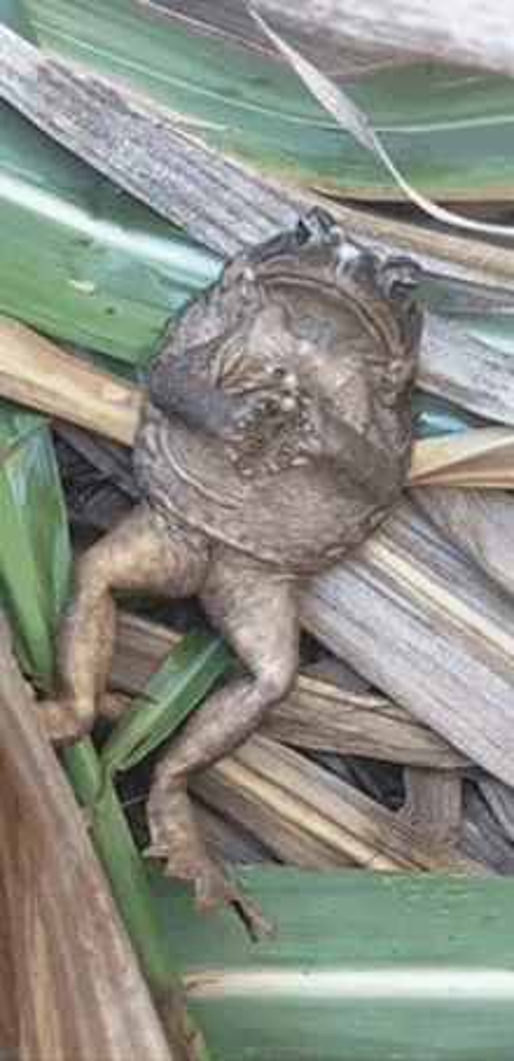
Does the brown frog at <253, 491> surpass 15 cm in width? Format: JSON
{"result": false}
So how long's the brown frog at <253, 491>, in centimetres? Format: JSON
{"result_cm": 17.0}
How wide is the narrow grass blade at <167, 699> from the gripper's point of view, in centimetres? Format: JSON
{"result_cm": 1.3}
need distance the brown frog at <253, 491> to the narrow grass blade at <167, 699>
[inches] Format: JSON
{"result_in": 2.3}
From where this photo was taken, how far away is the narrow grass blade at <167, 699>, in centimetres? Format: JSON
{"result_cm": 59.0}
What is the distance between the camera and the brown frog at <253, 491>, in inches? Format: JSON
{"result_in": 23.0}
